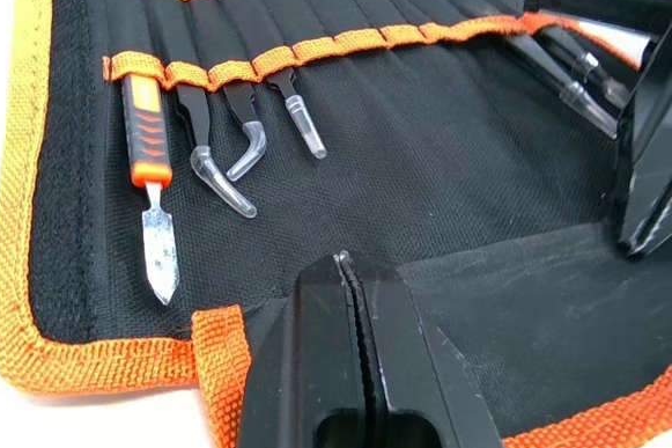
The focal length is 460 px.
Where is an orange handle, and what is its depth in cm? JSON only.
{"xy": [141, 92], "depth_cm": 13.6}
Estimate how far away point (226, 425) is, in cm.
8.4
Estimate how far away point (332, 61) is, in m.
0.160
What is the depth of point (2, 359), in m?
0.089
